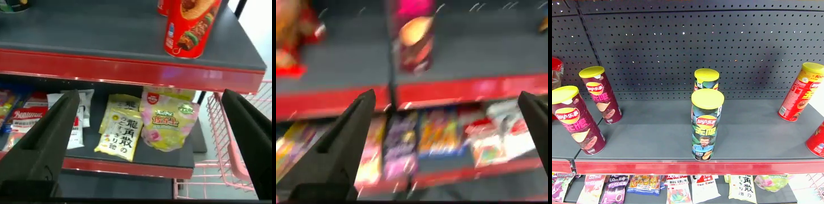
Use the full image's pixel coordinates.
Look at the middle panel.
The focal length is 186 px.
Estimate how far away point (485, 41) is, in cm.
42.6
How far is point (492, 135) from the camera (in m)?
0.690
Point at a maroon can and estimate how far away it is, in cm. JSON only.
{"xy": [415, 39], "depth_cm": 28.4}
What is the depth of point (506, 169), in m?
0.680
